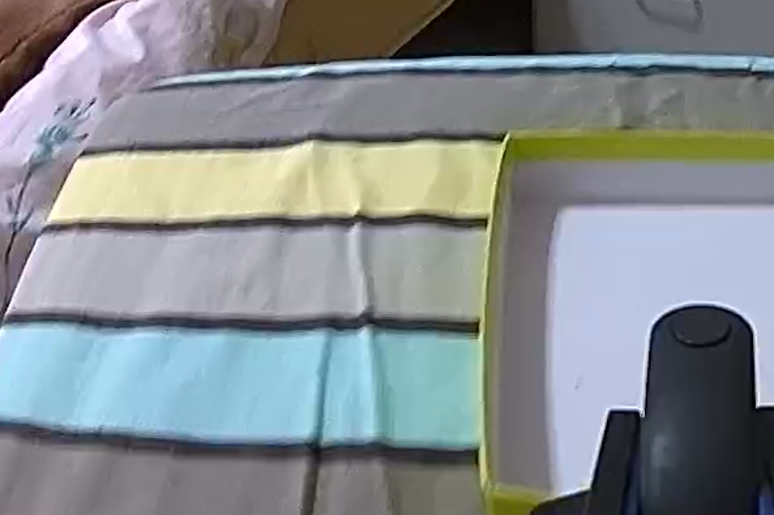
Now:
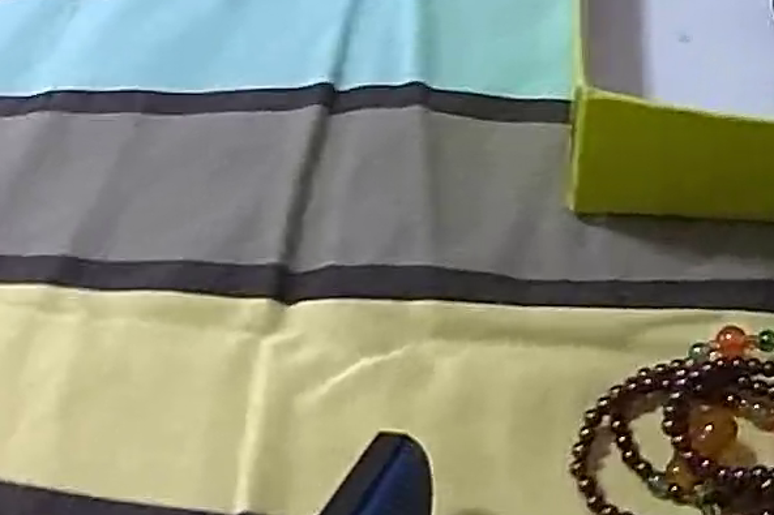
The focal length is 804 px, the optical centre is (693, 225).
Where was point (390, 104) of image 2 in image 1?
[360, 459]
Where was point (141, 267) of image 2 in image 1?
out of view
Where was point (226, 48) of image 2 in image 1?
[231, 400]
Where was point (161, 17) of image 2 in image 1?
[174, 364]
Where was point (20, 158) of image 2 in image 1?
[85, 487]
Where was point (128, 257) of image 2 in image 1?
out of view
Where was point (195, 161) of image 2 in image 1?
[223, 501]
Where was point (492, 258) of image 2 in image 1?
out of view
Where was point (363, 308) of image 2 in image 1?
out of view
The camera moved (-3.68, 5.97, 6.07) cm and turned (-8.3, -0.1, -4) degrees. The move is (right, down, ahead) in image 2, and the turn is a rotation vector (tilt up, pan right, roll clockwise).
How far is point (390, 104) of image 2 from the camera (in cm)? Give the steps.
Same point in image 1: (360, 459)
Lens distortion: too large to triangulate
Depth ≈ 17.7 cm
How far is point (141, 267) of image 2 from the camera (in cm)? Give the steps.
Same point in image 1: out of view, so can't triangulate
Depth ≈ 14.0 cm
